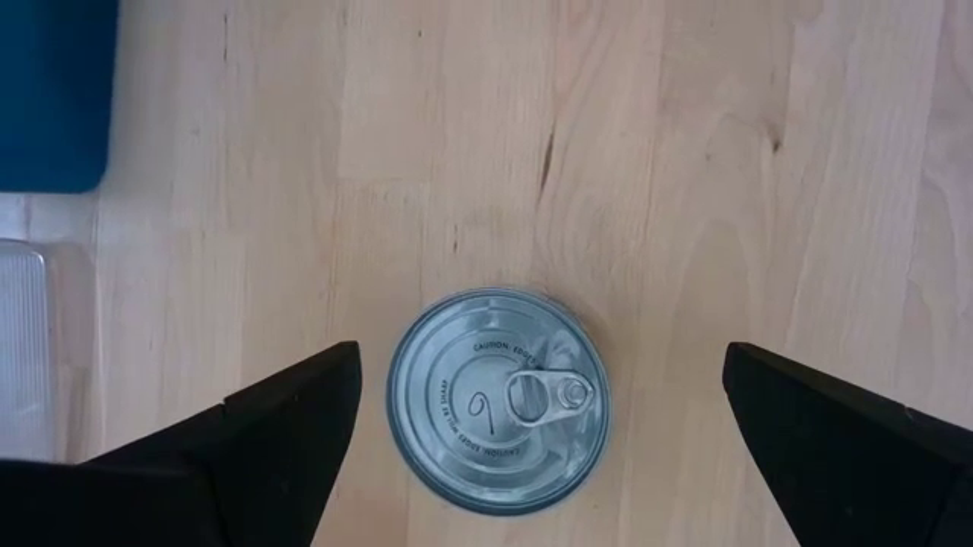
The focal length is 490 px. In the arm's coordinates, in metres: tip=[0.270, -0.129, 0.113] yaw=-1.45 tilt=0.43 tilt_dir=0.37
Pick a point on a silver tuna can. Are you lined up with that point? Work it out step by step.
Silver tuna can: at (497, 382)
Going straight down, the gripper lands at: (541, 343)
Error right in the image ≈ -0.016 m
Error up in the image ≈ -0.014 m
Image right, in the arm's axes = (cos(yaw), sin(yaw)) = (cos(-1.45), sin(-1.45)) = (0.121, -0.993)
Image up, in the arm's axes = (-sin(yaw), cos(yaw)) = (0.993, 0.121)
Move = error right × image right + error up × image up = -0.016 × (0.121, -0.993) + (-0.014) × (0.993, 0.121) = (-0.016, 0.014) m
Target = tip + move = (0.270, -0.129) + (-0.016, 0.014) = (0.254, -0.115) m
Distance to move = √((-0.016)² + 0.014²) = 0.021 m
Lined up (within 0.02 m)? 0.021 ≥ 0.02, so no
